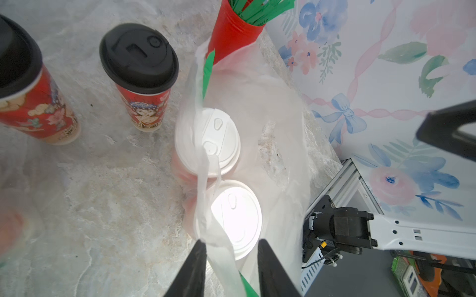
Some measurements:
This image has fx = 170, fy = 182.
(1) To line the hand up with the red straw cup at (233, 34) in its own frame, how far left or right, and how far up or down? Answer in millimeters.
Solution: Move the gripper 1 millimeter left and 139 millimeters up.
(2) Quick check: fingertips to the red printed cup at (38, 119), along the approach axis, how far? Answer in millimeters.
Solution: That'd be 138 millimeters.
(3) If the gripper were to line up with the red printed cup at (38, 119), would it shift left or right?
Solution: Left.
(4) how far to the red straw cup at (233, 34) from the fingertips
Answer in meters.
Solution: roughly 0.404 meters
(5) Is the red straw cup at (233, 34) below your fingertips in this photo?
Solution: No.
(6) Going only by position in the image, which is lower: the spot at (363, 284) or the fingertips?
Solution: In the image, the spot at (363, 284) appears lower than the fingertips.
